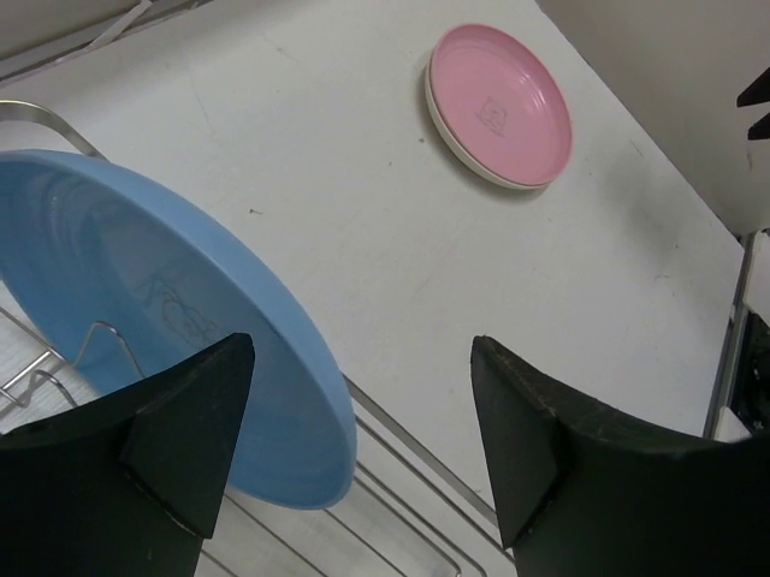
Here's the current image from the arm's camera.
fingertips to the blue plate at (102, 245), forward component along the approach axis only?
Options: 0.08 metres | 0.13 metres | 0.06 metres | 0.04 metres
0.06 metres
Is the blue plate on the gripper's right or left side?
Options: right | left
left
Measure how far the dish rack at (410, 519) is from the gripper's fingertips.
Options: 0.56 metres | 1.18 metres | 0.26 metres | 2.51 metres
0.26 metres
